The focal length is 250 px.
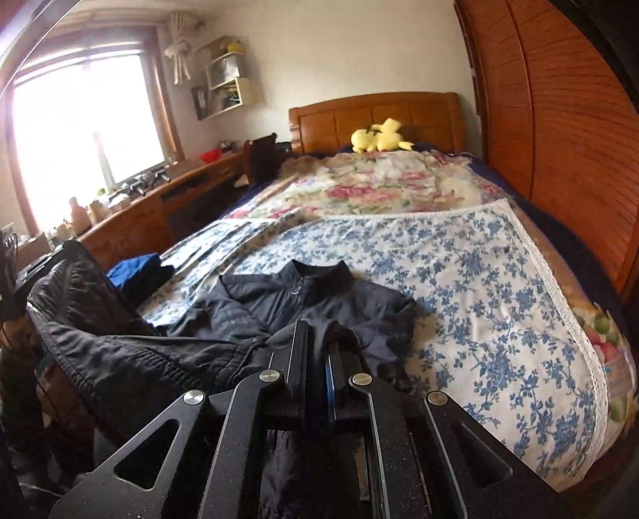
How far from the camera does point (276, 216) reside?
105.1 centimetres

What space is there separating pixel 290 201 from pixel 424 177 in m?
0.729

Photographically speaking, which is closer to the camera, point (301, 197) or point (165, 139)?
point (301, 197)

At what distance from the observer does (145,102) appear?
4.714 feet

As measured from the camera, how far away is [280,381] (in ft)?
0.247

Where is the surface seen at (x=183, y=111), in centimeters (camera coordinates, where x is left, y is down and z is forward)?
(121.7, -144.6, 175.7)

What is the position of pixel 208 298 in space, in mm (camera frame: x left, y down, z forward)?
(271, 88, 602)

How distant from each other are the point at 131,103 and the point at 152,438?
2419mm

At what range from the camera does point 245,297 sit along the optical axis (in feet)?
1.922

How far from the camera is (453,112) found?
1426 millimetres

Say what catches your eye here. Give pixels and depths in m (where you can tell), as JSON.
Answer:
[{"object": "dark navy jacket", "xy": [304, 304], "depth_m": 0.514}, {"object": "hem", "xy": [120, 351]}, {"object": "blue-flowered sheet", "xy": [479, 288], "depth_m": 0.448}]

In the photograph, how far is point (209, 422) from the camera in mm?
61

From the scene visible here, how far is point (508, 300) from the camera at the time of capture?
1.264 ft

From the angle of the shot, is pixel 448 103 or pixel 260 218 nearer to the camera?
pixel 260 218

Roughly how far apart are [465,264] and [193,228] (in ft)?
5.513

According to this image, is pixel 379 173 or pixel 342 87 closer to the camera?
pixel 379 173

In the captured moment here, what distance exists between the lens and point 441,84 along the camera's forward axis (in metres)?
1.375

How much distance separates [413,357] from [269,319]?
292mm
